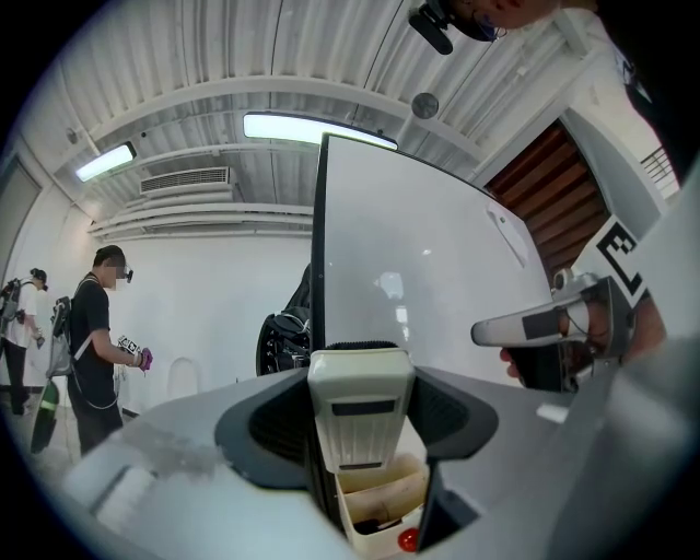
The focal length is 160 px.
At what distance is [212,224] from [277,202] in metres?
0.940

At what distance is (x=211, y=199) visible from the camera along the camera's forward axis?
4.581 ft

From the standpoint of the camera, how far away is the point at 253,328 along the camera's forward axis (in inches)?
63.81

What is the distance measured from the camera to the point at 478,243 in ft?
1.331

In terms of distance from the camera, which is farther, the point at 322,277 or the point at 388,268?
the point at 388,268

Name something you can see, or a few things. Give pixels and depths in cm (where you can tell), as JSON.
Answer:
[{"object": "cream eraser", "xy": [361, 415], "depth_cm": 8.8}, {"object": "tray", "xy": [385, 496]}]

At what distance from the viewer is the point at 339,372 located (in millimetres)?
82

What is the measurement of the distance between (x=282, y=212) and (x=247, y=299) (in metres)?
1.055

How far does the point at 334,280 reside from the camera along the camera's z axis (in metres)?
0.242

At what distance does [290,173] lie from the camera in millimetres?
1550

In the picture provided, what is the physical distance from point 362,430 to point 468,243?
47.4 centimetres

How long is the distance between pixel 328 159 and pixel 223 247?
214.6 centimetres

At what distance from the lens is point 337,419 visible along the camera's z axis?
88 millimetres

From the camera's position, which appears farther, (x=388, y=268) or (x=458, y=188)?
(x=458, y=188)

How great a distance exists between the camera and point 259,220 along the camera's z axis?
1.682 m

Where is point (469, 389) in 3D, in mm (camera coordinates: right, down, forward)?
(57, 53, 62)

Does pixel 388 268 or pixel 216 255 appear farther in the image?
pixel 216 255

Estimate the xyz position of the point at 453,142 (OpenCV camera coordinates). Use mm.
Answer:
(915, -1276, 1096)
